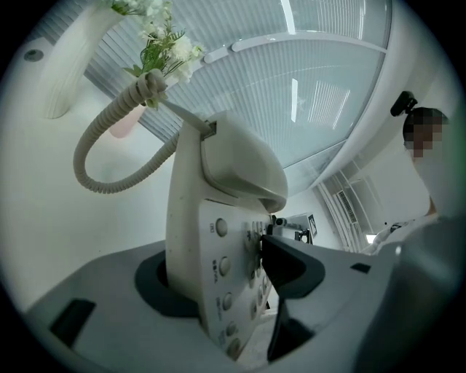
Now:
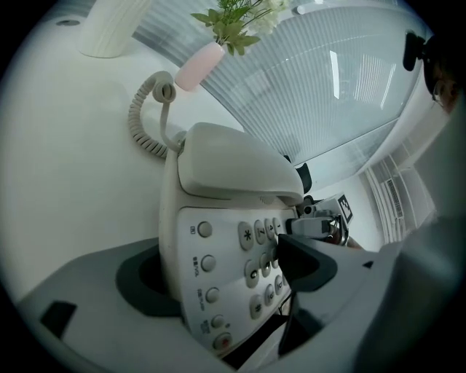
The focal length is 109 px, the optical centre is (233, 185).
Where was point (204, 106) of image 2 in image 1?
[136, 149]
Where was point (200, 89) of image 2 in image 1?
[137, 129]
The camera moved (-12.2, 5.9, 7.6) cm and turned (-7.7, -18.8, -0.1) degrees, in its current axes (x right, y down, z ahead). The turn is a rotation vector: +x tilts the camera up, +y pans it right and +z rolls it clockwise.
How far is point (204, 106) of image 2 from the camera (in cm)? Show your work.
In image 1: (136, 149)
Lens distortion: too large to triangulate
Estimated depth ≈ 24.7 cm
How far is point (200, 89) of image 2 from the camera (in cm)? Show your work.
In image 1: (137, 129)
Lens distortion: too large to triangulate
Estimated depth ≈ 26.3 cm
